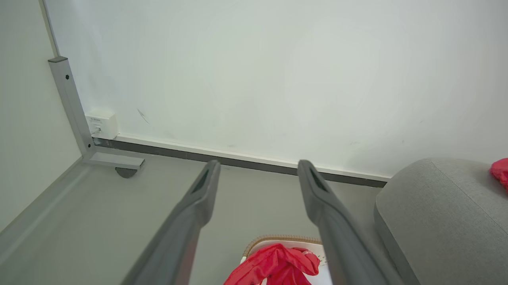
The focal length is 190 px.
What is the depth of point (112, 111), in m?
0.710
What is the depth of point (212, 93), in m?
0.675
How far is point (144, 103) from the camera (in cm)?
69.5
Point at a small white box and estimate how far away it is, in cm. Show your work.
Pixel: (101, 118)
Endpoints: (98, 109), (107, 139)
Apparent span = sqrt((107 - 98)^2 + (139 - 109)^2) = 31 px
Actual span: about 11.0 cm
Depth = focal length * actual span / apparent span = 190 * 11.0 / 31 = 67.4 cm
